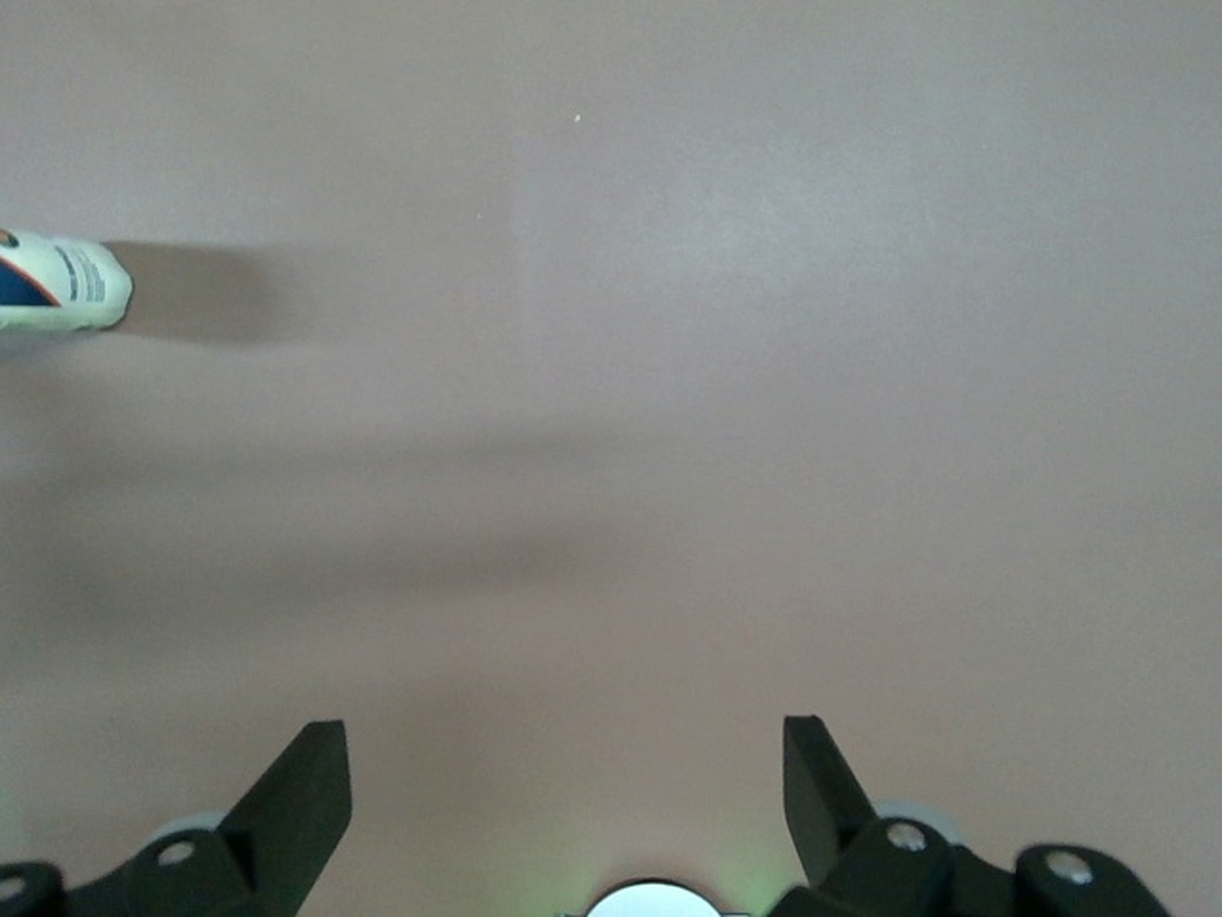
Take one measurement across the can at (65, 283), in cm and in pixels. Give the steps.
True span ~ 6.8 cm
Edges: (65, 237), (65, 329)
Span in the image = 329 - 237 = 92 px
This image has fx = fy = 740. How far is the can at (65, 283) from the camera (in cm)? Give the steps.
Distance = focal length * true span / span in the image = 740 * 6.8 / 92 = 54.7 cm
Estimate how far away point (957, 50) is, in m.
0.55
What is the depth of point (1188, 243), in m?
0.57
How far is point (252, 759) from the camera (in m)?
0.69
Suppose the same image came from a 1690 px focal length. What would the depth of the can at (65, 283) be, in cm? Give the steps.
Distance = focal length * true span / span in the image = 1690 * 6.8 / 92 = 124.9 cm
